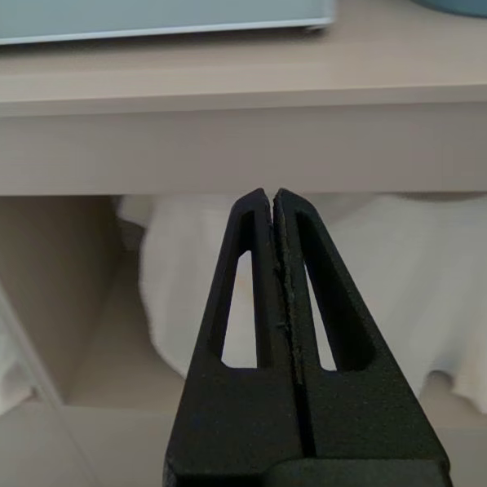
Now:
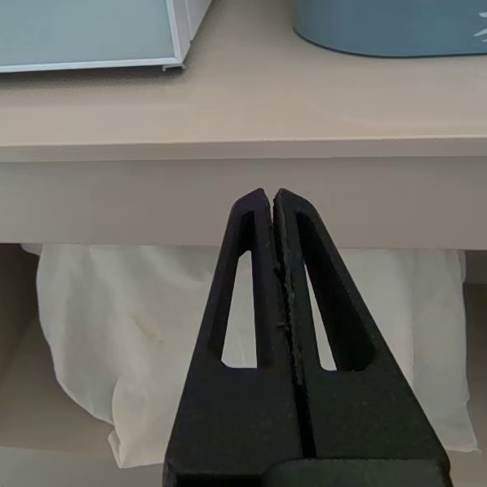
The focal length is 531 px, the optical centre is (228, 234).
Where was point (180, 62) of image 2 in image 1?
[329, 23]
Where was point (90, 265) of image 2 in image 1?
[199, 226]
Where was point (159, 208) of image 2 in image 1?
[312, 154]
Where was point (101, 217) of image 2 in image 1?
[254, 165]
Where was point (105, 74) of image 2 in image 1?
[247, 37]
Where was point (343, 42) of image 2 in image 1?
[468, 5]
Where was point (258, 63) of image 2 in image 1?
[389, 25]
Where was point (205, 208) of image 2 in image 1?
[357, 153]
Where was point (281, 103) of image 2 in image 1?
[428, 56]
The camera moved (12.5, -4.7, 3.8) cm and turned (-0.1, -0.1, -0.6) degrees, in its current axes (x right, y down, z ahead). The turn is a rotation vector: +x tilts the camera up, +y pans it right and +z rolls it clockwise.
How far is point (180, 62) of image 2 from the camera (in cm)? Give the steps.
Same point in image 1: (329, 23)
Lens distortion: small
Without the rotation = (329, 23) rotated by (0.1, 0.1, 0.6) degrees = (332, 23)
Parallax in x = 332 − 180 = 152 px
Pixels from centre = 332 − 228 = 104 px
Depth = (focal length × move right − pixels from centre × move ahead) ÷ parallax = (531 × 12.5 − 104 × 3.8) ÷ 152 = (6637.5 − 395.2) ÷ 152 = 6242.3 ÷ 152 = 41.1 cm
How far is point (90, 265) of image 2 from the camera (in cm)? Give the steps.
Same point in image 1: (199, 226)
Lens distortion: small
Without the rotation = (199, 226) rotated by (0.1, 0.1, 0.6) degrees = (200, 225)
Parallax in x = 200 − 90 = 110 px
Pixels from centre = 200 − 228 = -28 px
Depth = (focal length × move right − pixels from centre × move ahead) ÷ parallax = (531 × 12.5 − (-28) × 3.8) ÷ 110 = (6637.5 − (-106.4)) ÷ 110 = 6743.9 ÷ 110 = 61.3 cm
